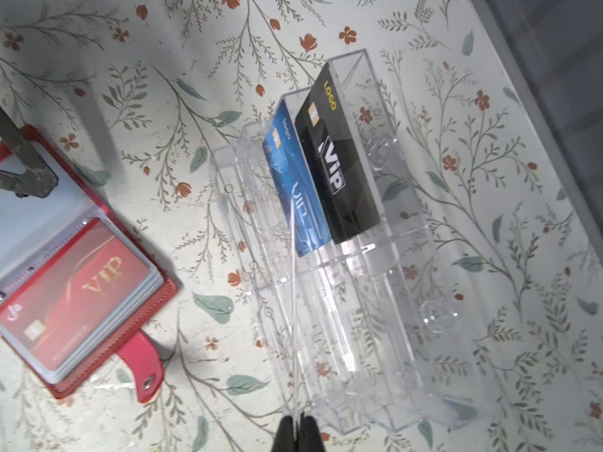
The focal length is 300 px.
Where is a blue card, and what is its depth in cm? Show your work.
Position in the image: (293, 185)
Opposite edges: (274, 117), (315, 249)
Size in the image = sqrt((315 - 274)^2 + (249 - 117)^2) = 138 px
Real size: about 8.5 cm
Distance from the camera = focal length * real size / size in the image = 300 * 8.5 / 138 = 18.5 cm
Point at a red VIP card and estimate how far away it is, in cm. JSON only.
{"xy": [71, 297], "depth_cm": 20.5}
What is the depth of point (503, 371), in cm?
27.4
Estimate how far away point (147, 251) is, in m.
0.230
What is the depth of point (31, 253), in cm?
20.6
